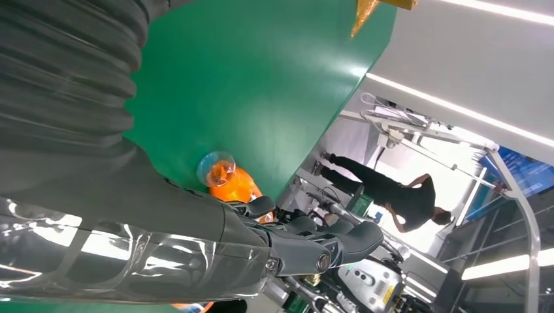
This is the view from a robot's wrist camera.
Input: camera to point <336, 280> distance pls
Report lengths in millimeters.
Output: Close to 1357 millimeters.
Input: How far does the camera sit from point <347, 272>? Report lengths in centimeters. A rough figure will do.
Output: About 135 centimeters from the camera.
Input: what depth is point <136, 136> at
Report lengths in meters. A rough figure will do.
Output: 0.30 meters or so.
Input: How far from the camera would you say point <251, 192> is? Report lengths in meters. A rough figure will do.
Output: It's roughly 0.46 meters from the lens.
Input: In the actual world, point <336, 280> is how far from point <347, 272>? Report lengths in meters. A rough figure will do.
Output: 0.07 meters
